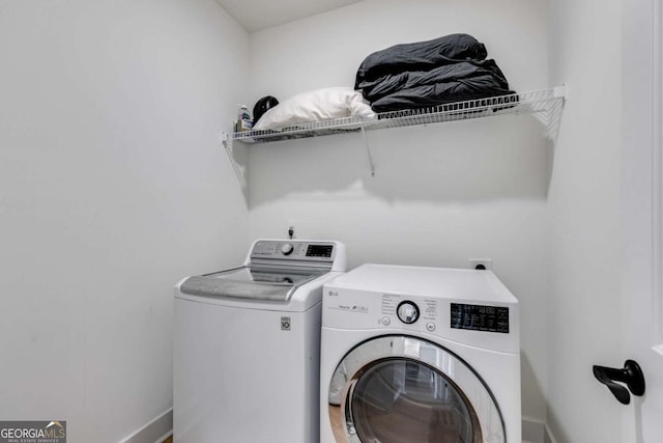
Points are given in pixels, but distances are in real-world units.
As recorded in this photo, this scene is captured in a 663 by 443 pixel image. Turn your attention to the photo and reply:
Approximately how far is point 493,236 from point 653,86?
113 cm

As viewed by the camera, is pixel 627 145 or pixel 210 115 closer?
pixel 627 145

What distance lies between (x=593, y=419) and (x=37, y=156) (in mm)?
2101

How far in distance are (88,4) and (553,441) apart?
9.16ft

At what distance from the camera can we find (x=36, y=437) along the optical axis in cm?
104

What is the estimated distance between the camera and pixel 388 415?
110 cm

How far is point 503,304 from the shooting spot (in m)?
0.91

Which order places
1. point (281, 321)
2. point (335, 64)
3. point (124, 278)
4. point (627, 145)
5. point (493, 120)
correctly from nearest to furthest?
1. point (627, 145)
2. point (281, 321)
3. point (124, 278)
4. point (493, 120)
5. point (335, 64)

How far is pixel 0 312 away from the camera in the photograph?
954 millimetres

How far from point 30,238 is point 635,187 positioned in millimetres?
1756

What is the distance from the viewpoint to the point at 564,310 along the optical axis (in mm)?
1249

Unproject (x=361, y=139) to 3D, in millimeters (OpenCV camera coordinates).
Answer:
(191, -531, 1887)

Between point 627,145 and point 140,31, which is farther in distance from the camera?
point 140,31

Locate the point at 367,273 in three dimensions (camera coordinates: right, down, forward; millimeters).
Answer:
(173, 251, 1407)

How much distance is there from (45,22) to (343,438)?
1.88 meters

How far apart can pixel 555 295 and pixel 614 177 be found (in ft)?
2.50

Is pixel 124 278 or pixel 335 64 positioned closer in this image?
pixel 124 278

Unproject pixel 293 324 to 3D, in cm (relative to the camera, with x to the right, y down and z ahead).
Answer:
(-14, 39, 111)

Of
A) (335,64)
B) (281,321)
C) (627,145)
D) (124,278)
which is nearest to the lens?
(627,145)

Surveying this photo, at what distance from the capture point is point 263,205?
218 centimetres

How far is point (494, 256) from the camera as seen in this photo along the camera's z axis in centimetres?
160

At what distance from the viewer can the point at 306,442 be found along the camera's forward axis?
1.11 meters

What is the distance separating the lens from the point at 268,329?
3.71 feet
